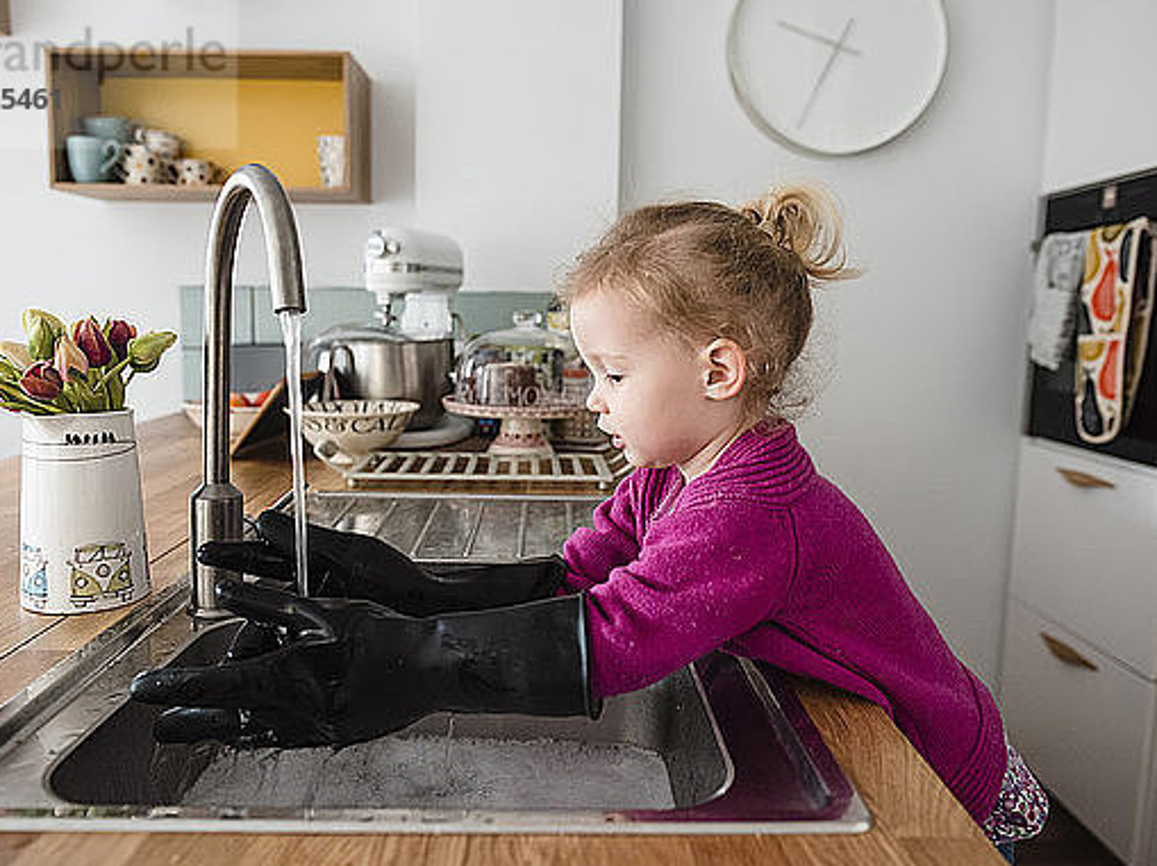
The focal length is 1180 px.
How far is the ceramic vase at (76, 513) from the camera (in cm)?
96.7
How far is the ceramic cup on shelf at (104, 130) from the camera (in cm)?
255.7
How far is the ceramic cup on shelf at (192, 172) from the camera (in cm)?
256.1
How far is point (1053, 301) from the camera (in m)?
2.514
